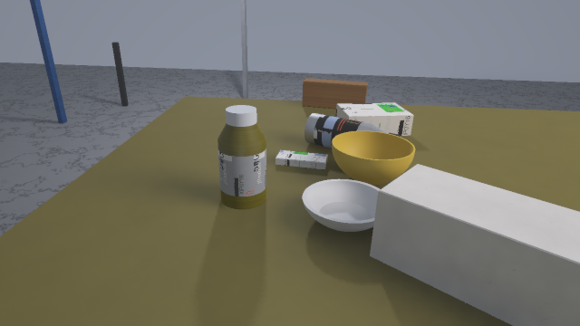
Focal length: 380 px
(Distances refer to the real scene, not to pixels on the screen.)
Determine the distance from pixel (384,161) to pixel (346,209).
Around 2.6 inches.
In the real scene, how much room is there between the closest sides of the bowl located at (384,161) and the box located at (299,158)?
Around 0.7 inches.
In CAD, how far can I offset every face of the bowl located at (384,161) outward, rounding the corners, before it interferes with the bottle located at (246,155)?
Around 3.3 inches.
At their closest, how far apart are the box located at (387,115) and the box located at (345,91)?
Around 2.7 inches.
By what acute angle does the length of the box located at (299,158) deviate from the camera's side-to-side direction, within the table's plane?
Around 11°.
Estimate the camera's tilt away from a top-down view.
Around 66°.
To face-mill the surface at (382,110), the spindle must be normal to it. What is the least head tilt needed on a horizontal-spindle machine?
Around 89°.
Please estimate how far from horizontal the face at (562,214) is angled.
Around 0°.
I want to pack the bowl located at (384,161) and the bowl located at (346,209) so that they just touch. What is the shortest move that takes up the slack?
Around 0.6 inches.
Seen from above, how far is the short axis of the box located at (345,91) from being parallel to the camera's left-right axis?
Around 77°.
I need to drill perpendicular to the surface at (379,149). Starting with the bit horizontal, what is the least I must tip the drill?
Around 30°.
